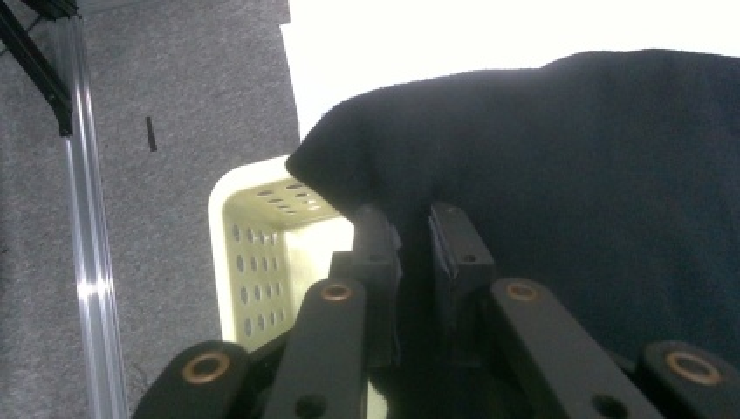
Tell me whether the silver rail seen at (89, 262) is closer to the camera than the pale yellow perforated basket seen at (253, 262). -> no
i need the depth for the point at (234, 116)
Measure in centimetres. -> 99.5
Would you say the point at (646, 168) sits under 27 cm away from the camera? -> yes
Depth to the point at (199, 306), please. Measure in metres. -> 0.936
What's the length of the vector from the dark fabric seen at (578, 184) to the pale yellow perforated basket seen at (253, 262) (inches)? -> 6.1
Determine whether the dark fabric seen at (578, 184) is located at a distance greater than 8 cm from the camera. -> yes
